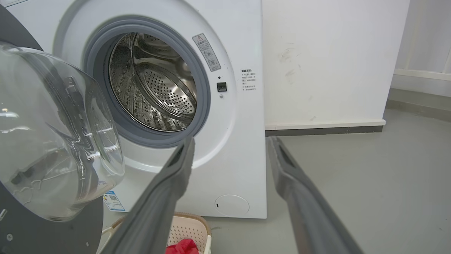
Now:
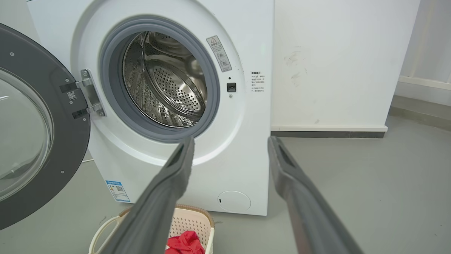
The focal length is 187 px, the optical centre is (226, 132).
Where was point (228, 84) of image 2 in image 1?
[218, 84]
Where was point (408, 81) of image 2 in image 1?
[404, 73]
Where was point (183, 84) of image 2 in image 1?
[175, 87]
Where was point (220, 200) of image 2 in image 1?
[217, 205]
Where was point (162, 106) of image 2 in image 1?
[155, 110]
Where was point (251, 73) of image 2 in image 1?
[241, 71]
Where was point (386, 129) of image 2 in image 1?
[384, 122]
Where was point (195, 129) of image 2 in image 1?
[187, 132]
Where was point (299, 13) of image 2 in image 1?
[290, 9]
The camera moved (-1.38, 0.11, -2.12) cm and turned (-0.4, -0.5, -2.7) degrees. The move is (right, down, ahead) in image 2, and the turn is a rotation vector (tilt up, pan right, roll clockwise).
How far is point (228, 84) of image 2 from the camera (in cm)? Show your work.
Same point in image 1: (218, 84)
Lens distortion: small
Corrected for the turn = (218, 84) rotated by (0.4, 0.5, 2.7) degrees = (222, 82)
Disparity in x = 222 − 228 = -6 px, too small to triangulate
Depth by eye ≈ 46.3 cm
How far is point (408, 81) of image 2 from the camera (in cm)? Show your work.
Same point in image 1: (404, 73)
Lens distortion: too large to triangulate
Depth by eye ≈ 123.7 cm
